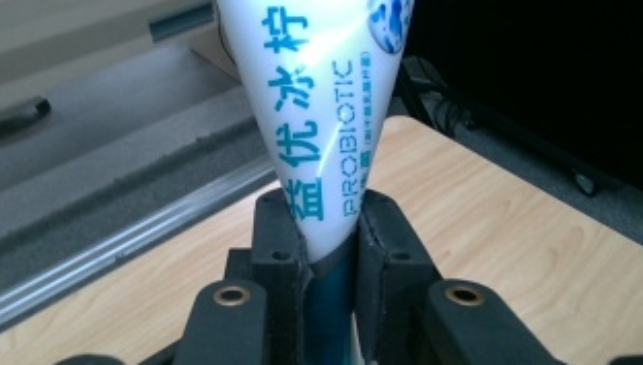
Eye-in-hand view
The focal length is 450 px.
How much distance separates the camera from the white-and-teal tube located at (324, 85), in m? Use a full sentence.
The white-and-teal tube located at (324, 85) sits 0.078 meters from the camera.
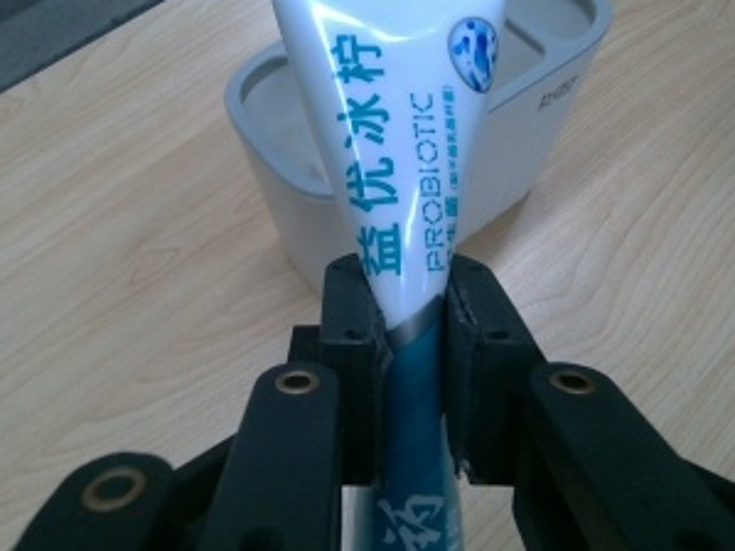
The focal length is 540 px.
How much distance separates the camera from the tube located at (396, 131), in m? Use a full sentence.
The tube located at (396, 131) sits 0.087 meters from the camera.
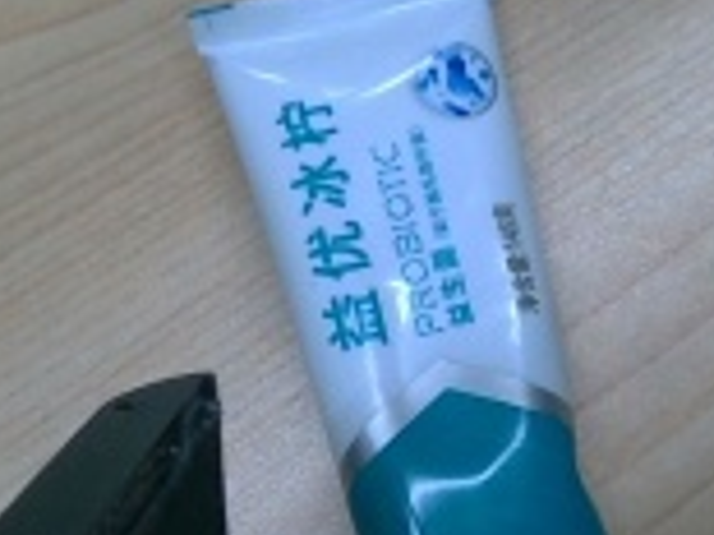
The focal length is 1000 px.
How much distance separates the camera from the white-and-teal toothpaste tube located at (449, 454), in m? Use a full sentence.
The white-and-teal toothpaste tube located at (449, 454) sits 0.129 meters from the camera.
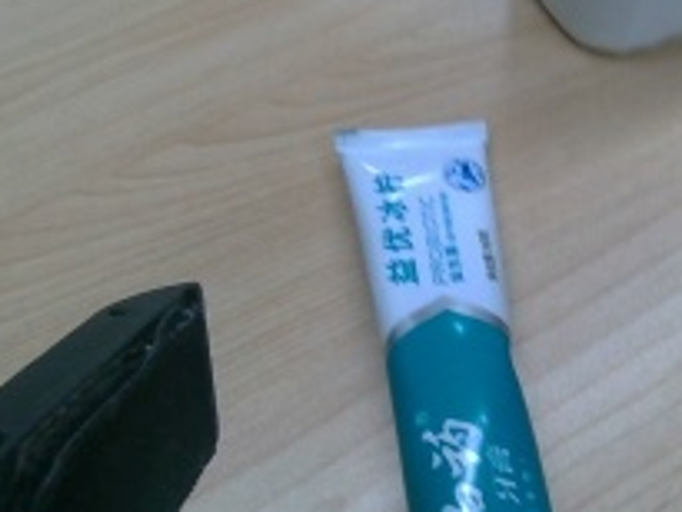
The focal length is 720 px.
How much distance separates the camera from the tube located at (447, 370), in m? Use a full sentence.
The tube located at (447, 370) sits 0.170 meters from the camera.
